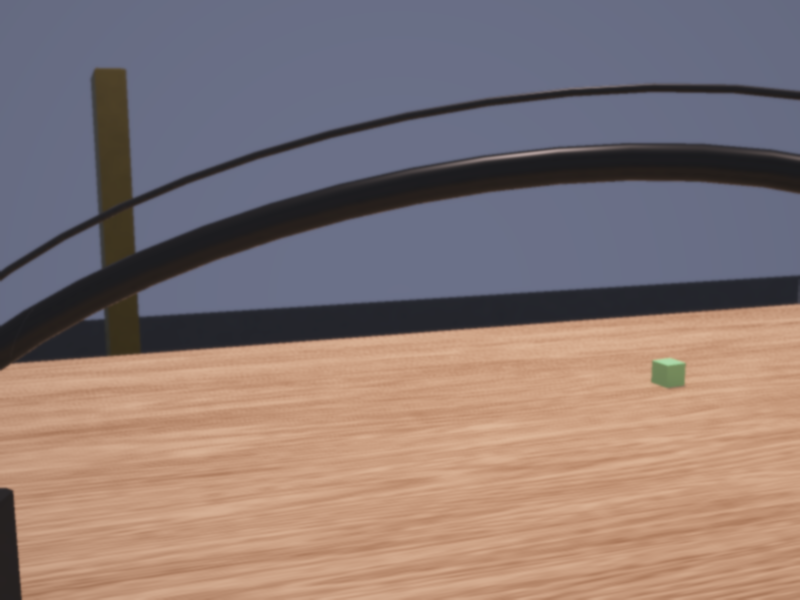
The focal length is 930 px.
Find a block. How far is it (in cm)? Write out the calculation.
Pixel: (668, 373)
Endpoints: (651, 373), (684, 373)
Size in the image = 684 - 651 = 33 px
Actual size: about 2.4 cm
Depth = focal length * actual size / size in the image = 930 * 2.4 / 33 = 67.6 cm
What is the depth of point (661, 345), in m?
0.840
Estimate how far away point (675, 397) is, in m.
0.674
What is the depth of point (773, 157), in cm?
30.0
